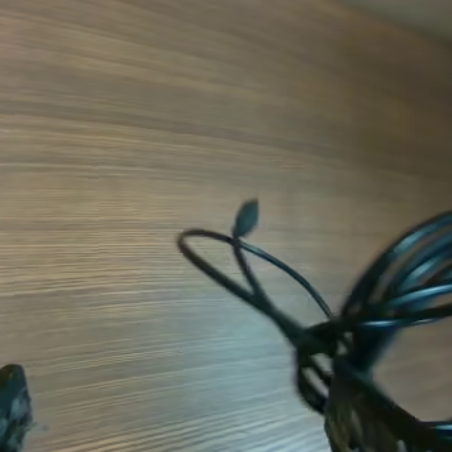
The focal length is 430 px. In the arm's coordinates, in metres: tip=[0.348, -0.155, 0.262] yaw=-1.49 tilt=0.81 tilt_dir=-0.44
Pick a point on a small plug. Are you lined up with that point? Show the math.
Small plug: pixel (248, 215)
Going straight down, the gripper lands at: (19, 349)
Offset right in the picture ≈ 0.222 m
Offset up in the picture ≈ 0.141 m
Picture right, in the arm's axes = (cos(yaw), sin(yaw)) = (cos(-1.49), sin(-1.49)) = (0.081, -0.997)
Picture up, in the arm's axes = (-sin(yaw), cos(yaw)) = (0.997, 0.081)
Move = offset right × picture right + offset up × picture up = 0.222 × (0.081, -0.997) + 0.141 × (0.997, 0.081) = (0.159, -0.210) m
New position = tip + move = (0.348, -0.155) + (0.159, -0.210) = (0.507, -0.365) m
Distance to move = √(0.159² + (-0.210)²) = 0.263 m
Lined up (within 0.02 m)? 0.263 ≥ 0.02, so no
